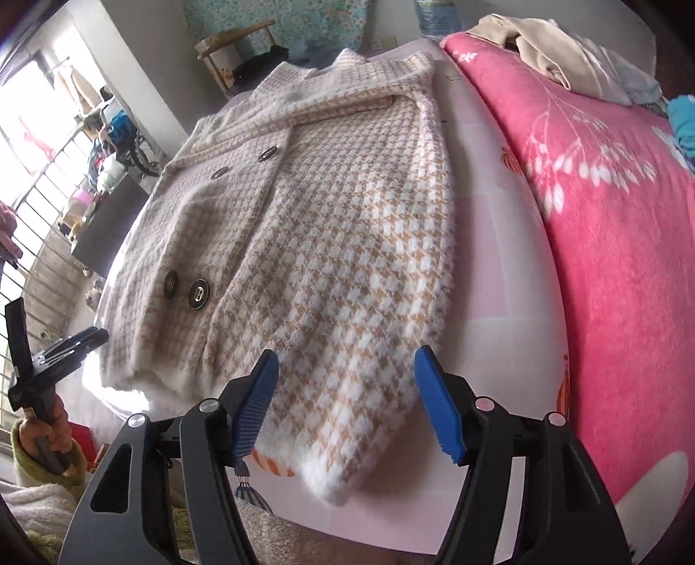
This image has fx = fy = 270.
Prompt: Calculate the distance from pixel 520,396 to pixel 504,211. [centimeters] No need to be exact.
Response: 13 cm

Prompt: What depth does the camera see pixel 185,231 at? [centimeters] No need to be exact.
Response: 24 cm

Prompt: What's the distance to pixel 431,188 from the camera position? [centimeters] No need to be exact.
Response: 19 cm

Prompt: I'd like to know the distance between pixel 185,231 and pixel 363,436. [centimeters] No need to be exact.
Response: 26 cm

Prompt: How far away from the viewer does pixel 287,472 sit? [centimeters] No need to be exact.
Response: 15 cm

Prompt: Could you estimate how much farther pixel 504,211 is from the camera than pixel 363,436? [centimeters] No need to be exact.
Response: 3 cm

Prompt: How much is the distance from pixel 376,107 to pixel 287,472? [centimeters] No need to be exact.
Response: 38 cm

